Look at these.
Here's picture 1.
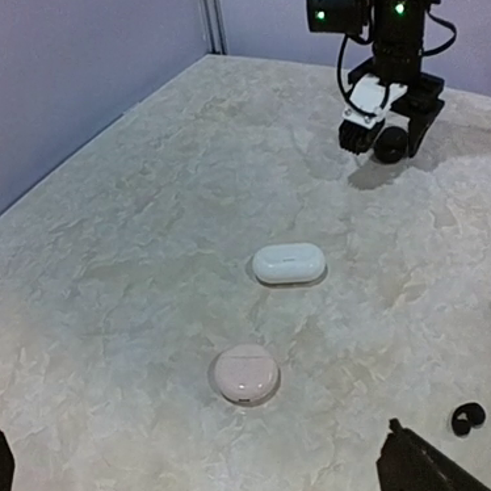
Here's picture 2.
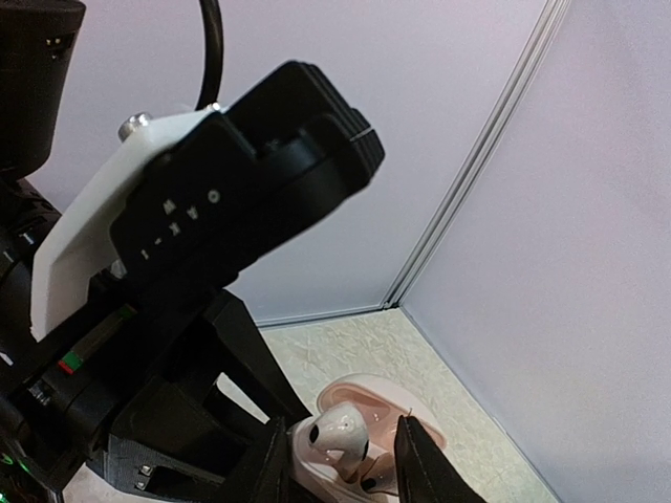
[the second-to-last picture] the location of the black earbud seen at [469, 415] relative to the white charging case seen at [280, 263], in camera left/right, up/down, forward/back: 0.125 m to the right, 0.108 m down and 0.135 m back
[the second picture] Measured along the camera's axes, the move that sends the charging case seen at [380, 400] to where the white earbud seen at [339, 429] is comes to 0.013 m to the left, 0.003 m down and 0.014 m back.
